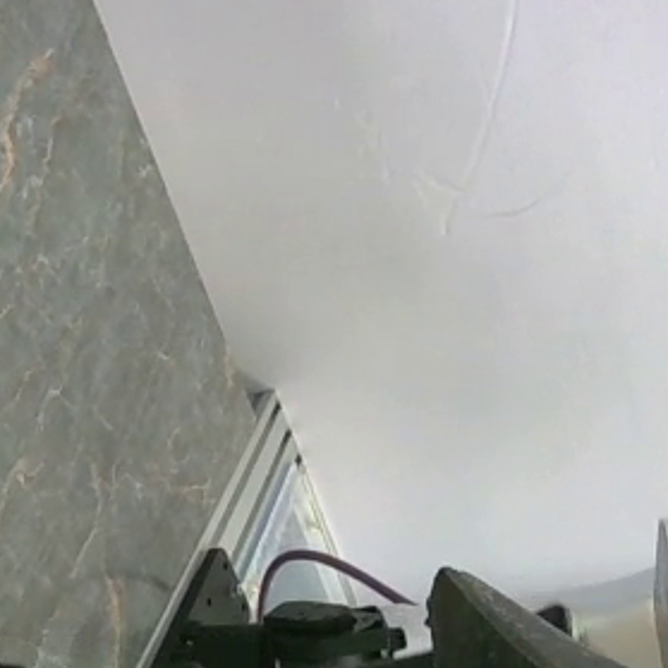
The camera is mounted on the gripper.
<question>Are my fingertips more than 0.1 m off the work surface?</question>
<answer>yep</answer>
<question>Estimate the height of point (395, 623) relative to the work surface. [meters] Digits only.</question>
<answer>0.154</answer>
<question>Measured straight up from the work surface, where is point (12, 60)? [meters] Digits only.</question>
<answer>0.000</answer>
